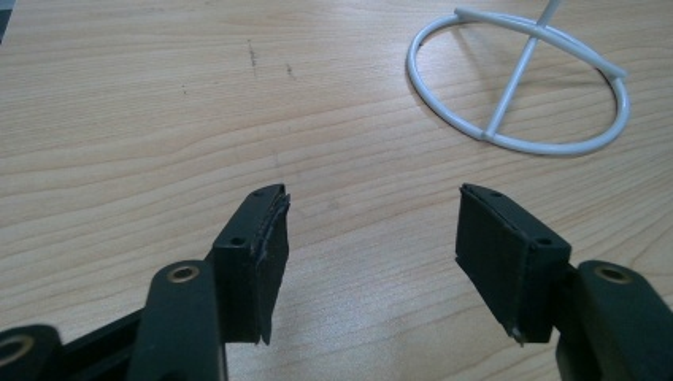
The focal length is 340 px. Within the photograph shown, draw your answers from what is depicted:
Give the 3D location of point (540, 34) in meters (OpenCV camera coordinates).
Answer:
(0.119, -0.090, 0.197)

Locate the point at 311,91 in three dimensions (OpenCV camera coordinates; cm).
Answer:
(-1.4, -5.8, 20.3)

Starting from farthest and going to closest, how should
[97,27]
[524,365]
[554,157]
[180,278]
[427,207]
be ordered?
[97,27] > [554,157] > [427,207] > [524,365] > [180,278]

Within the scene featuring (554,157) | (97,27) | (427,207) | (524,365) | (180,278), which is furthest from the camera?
(97,27)

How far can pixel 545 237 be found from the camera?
7.1cm

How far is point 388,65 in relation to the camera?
220 millimetres

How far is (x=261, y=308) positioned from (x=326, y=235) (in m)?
0.08

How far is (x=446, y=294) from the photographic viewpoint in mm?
139

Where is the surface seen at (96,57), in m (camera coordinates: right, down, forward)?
(-0.147, -0.081, 0.210)

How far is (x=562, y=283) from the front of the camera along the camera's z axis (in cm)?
7.0

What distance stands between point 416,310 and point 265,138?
0.363 feet

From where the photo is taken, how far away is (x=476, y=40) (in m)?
0.24

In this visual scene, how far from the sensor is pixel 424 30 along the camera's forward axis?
23.7 centimetres

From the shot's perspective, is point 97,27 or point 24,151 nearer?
point 24,151

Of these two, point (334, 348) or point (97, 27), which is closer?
point (334, 348)

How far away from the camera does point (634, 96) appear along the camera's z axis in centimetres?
21.7

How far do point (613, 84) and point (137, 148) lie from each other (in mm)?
286

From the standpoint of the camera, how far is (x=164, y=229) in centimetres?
14.9

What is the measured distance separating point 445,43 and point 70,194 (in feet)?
0.78

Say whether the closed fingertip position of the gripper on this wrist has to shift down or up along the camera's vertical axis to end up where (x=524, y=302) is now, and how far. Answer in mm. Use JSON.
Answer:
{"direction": "down", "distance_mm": 17}

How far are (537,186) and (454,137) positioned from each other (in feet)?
0.16

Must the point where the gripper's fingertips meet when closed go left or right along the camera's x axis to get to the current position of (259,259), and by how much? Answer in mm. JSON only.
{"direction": "left", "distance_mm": 27}

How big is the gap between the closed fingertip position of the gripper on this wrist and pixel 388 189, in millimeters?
56

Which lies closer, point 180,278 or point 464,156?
point 180,278

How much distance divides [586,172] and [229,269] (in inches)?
7.48

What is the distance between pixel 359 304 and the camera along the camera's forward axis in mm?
135

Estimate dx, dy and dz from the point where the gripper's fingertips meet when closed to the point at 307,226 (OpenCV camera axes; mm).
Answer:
(-23, 10, 41)
